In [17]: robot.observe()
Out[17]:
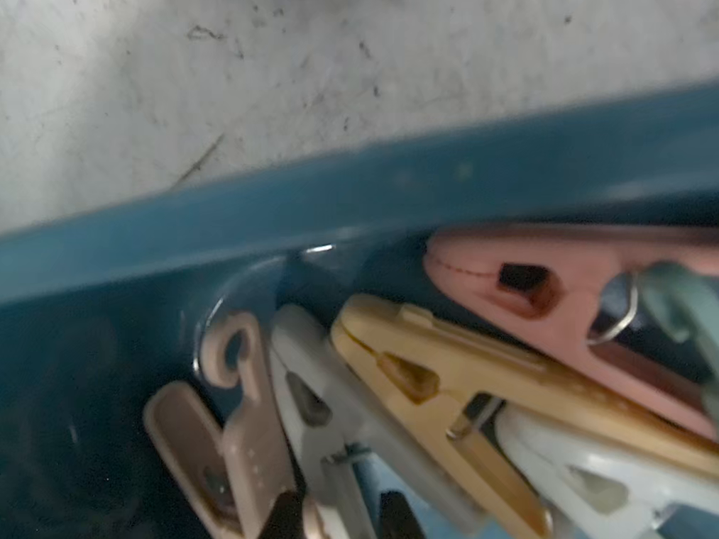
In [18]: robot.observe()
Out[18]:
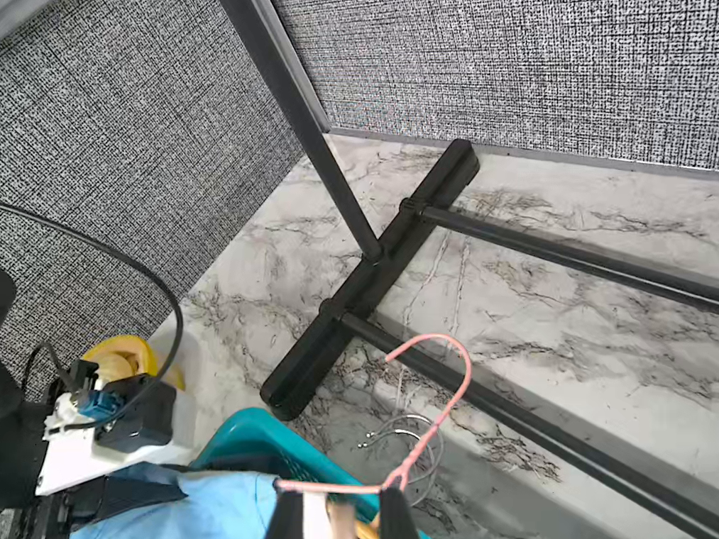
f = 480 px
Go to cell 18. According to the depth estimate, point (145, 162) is 27 inches from the camera.
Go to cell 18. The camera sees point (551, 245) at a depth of 20 inches.
